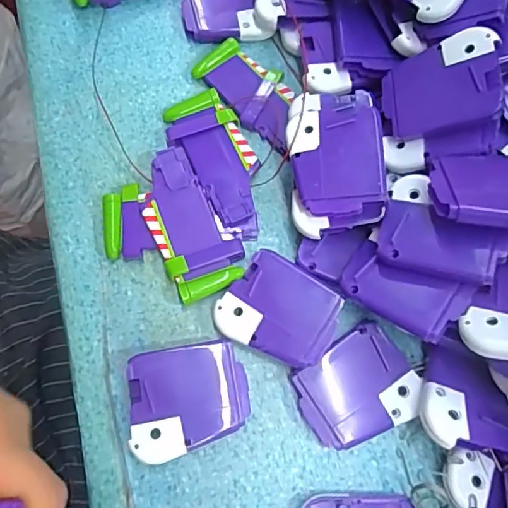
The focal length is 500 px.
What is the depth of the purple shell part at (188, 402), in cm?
26.0
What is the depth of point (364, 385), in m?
0.26
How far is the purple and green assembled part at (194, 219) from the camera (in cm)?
29.2
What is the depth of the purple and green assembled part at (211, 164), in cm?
30.7
